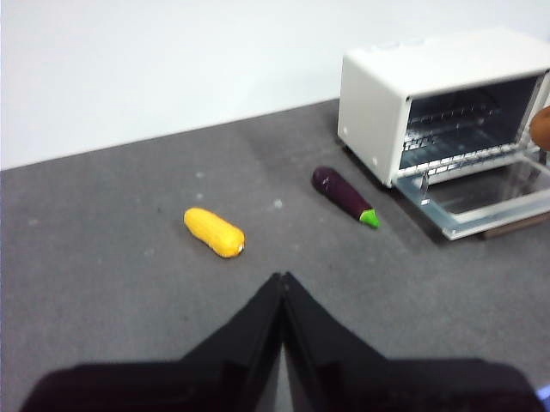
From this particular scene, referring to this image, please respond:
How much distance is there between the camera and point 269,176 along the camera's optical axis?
76.2 centimetres

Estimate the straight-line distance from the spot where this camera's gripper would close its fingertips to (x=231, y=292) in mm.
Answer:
444

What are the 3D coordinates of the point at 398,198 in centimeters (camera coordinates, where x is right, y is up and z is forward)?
(20.7, 1.4, 69.3)

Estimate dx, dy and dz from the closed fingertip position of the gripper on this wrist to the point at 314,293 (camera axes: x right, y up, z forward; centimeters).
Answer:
(4.4, -9.3, 42.1)

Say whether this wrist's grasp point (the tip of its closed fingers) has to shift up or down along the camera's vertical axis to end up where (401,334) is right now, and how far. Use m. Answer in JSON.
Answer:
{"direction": "down", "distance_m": 0.132}

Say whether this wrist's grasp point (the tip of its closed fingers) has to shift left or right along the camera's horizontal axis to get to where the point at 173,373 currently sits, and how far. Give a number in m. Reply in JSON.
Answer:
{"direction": "left", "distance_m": 0.016}

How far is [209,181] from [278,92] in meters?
0.329

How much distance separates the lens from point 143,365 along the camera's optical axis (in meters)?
0.057

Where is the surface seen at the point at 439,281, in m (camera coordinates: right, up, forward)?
(0.222, -0.107, 0.552)

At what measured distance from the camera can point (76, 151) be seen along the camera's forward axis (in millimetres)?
850

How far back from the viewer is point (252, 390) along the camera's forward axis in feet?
0.253

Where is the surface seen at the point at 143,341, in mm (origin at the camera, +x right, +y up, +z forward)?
(-175, -171, 498)

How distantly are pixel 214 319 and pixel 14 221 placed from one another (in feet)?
1.408

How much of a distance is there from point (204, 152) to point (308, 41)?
13.96 inches

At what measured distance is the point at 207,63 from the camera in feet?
2.771

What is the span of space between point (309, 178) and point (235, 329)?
666 millimetres

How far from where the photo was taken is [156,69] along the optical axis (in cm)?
81.1

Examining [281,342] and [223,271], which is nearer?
[281,342]

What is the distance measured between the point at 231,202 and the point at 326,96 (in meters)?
0.462

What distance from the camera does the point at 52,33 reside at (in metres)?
0.705

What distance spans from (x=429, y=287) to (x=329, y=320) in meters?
0.497

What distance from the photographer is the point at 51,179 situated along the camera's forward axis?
0.777m

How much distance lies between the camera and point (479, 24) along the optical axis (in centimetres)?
106.6

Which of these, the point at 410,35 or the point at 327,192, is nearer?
the point at 327,192

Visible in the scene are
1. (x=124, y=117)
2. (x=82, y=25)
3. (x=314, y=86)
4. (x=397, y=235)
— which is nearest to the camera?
(x=397, y=235)

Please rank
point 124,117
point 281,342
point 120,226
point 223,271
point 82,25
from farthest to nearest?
point 124,117, point 82,25, point 120,226, point 223,271, point 281,342

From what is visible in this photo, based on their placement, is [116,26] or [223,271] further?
[116,26]
